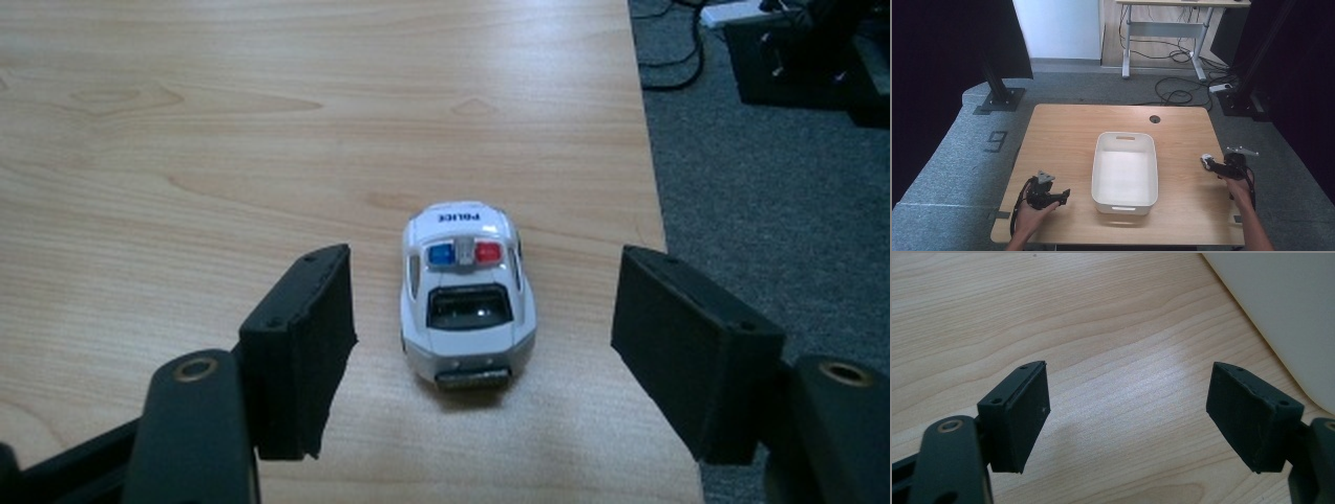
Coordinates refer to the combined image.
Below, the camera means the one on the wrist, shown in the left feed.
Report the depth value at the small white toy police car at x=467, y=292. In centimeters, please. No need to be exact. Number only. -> 13
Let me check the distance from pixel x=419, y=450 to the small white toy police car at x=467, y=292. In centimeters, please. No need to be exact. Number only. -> 5
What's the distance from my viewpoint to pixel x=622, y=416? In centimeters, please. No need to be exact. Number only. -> 14
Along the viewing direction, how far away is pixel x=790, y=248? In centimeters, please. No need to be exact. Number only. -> 86
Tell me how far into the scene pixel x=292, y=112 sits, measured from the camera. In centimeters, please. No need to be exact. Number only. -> 22
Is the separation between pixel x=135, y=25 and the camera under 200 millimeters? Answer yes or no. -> no
